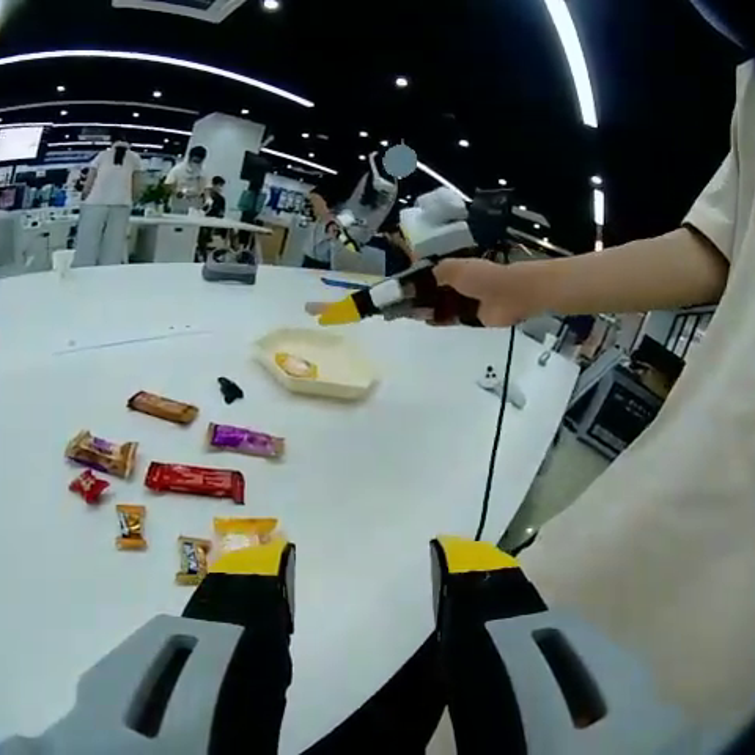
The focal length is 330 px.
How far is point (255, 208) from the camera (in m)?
3.47
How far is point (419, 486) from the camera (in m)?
0.38
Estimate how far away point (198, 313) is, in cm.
64.0
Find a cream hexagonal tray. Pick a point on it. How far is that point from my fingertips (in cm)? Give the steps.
Where the fingertips would meet: at (350, 516), depth ≈ 12.4 cm
Cream hexagonal tray: at (342, 362), depth ≈ 60.6 cm
Ahead = object depth − fingertip depth = 60.6 − 12.4 = 48.2 cm
Right of the fingertips ≈ -2.4 cm
Down from the fingertips ≈ -9.5 cm
Total distance = √(ahead² + right² + down²) = √(48.2² + (-2.4)² + (-9.5)²) = 49.2 cm
